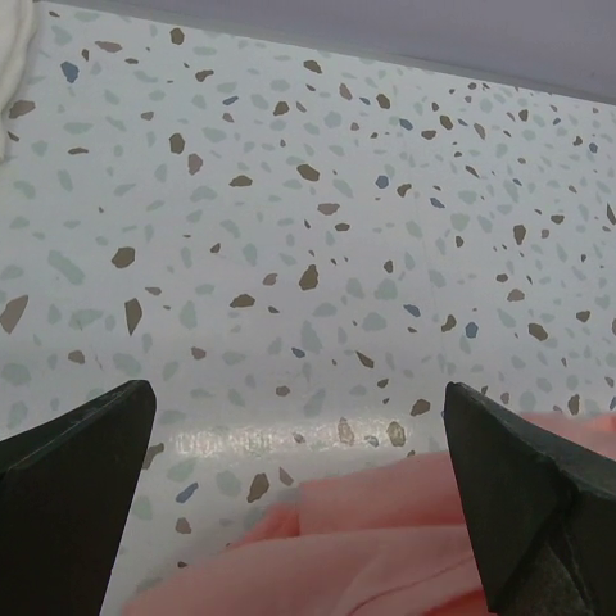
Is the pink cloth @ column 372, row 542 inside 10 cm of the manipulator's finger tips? no
